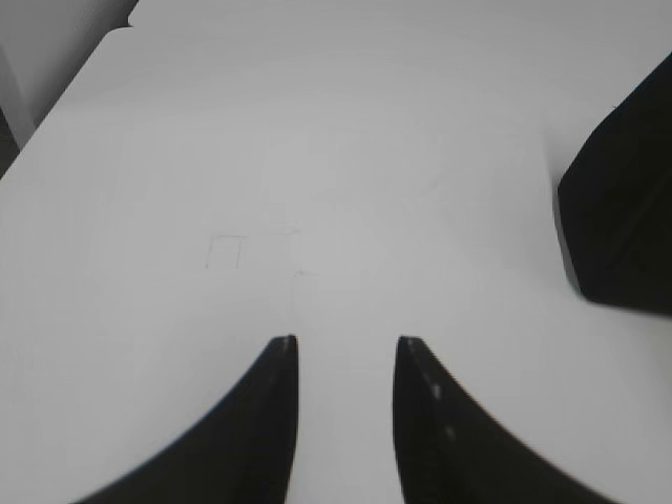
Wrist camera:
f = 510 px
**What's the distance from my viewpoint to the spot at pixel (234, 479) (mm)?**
66 mm

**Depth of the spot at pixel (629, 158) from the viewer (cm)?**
30 cm

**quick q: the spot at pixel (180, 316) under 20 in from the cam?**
yes

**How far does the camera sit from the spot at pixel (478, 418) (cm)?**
8 cm

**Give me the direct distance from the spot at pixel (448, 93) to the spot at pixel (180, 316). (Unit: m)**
0.32 m

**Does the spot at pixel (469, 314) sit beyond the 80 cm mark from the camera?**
no

